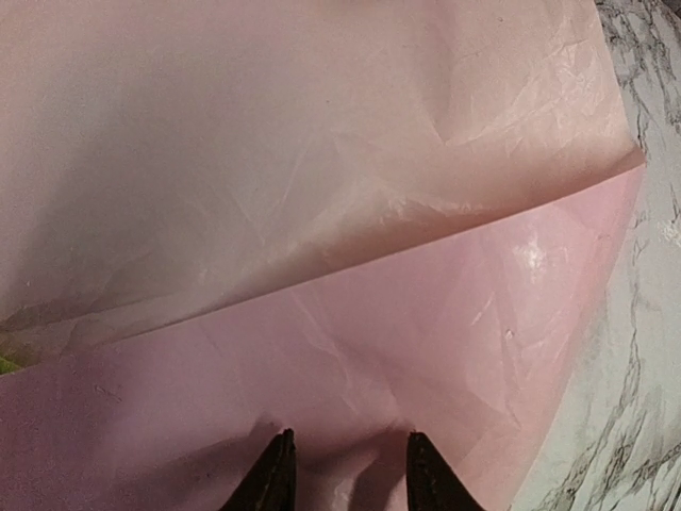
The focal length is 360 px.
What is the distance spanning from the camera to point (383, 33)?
13.3 centimetres

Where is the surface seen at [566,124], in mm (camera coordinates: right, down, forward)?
(102, -64, 137)

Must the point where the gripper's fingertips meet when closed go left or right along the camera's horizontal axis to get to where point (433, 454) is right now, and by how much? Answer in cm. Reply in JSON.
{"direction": "right", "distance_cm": 2.0}

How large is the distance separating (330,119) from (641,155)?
167 millimetres

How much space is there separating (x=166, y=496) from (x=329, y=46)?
0.564 feet

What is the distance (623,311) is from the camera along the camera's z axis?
0.407 feet

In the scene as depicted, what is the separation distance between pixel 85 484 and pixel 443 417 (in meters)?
0.118

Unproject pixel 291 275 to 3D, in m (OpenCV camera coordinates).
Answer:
(-0.017, 0.004, 0.109)

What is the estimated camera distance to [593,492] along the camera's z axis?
0.353ft

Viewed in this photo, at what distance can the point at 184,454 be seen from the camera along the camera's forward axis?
8.8 cm

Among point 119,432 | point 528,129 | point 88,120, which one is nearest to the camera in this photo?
point 119,432

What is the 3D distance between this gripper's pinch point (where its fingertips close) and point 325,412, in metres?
0.013

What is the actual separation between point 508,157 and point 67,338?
0.175m

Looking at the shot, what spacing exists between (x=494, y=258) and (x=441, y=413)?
5.5 centimetres

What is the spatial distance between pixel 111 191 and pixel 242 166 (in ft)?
0.162

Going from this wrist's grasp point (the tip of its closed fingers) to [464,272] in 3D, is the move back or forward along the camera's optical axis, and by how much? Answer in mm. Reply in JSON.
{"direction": "forward", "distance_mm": 22}

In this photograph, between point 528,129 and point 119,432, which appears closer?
point 119,432

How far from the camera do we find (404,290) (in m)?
0.111

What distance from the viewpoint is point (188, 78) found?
0.389 feet

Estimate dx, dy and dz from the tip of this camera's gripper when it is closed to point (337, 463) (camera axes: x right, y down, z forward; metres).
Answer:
(-0.004, 0.006, 0.002)

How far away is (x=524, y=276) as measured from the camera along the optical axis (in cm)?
11.8

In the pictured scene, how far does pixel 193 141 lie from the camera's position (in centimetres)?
11.4

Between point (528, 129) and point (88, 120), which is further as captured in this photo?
point (528, 129)

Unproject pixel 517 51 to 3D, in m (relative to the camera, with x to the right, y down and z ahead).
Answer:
(0.084, -0.104, 0.143)

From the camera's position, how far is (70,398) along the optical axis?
8.5 cm

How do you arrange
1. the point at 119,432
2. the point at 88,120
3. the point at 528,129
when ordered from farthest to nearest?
the point at 528,129, the point at 88,120, the point at 119,432

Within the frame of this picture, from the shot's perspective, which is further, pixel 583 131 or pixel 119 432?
pixel 583 131
